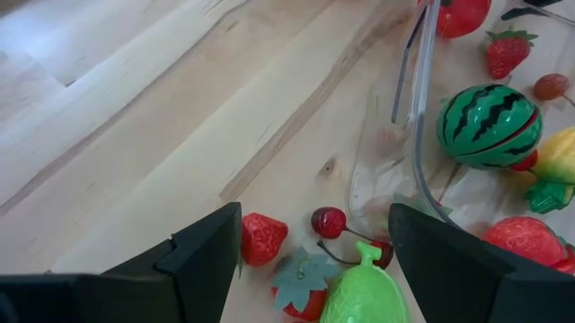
Is it false that the striped watermelon sits right of the photo's centre? Answer: no
To centre the striped watermelon in view, should the wrist camera pan left or right? Answer: right
